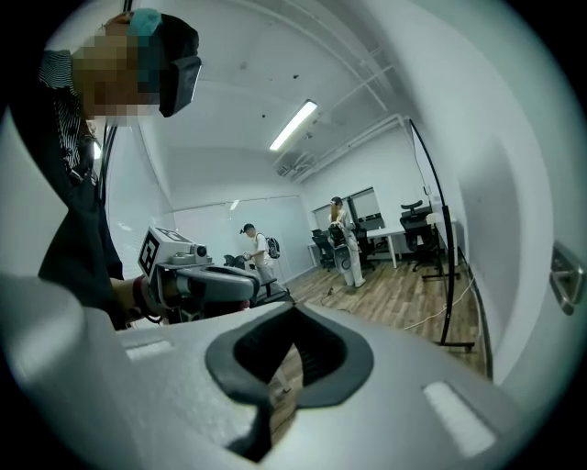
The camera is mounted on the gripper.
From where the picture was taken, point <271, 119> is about 2.5m away.
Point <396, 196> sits 2.8m from the camera.
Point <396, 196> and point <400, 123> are 1.7m apart.
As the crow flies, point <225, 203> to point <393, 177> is 4.1m.
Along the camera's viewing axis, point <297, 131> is 2.8m out.
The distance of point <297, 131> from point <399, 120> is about 2.3m.
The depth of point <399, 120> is 2.1m.
